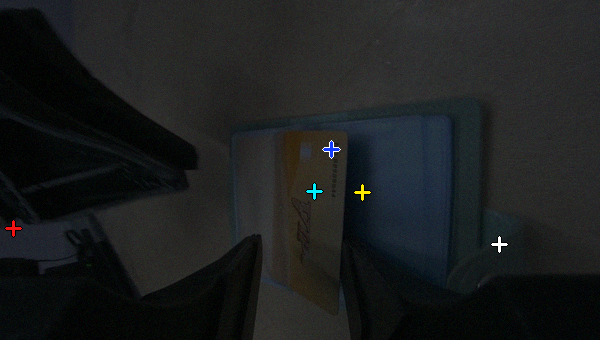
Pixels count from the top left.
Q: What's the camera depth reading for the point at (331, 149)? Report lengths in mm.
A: 141
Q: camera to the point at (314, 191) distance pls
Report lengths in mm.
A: 149
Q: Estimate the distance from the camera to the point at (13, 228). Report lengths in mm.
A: 633
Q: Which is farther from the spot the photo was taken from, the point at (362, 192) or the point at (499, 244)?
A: point at (362, 192)
